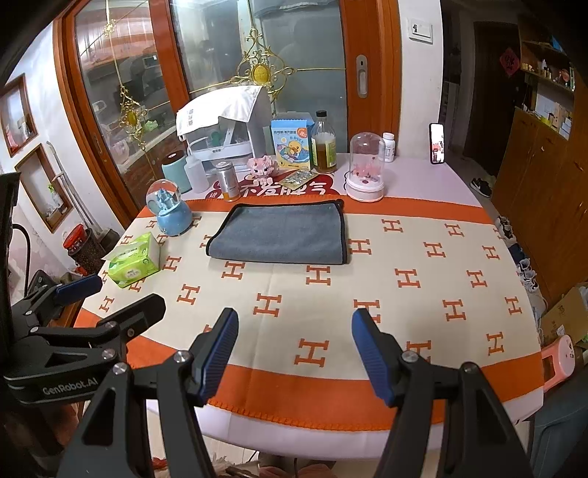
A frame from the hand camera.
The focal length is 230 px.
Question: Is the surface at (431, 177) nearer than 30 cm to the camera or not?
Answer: no

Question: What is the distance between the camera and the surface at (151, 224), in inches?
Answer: 24.2 in

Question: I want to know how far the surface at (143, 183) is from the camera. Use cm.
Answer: 117.6 cm

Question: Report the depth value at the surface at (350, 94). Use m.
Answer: 0.628 m

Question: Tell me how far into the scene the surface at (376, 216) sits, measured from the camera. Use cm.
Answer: 51.7 cm

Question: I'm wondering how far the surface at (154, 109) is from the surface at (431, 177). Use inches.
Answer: 46.5 in

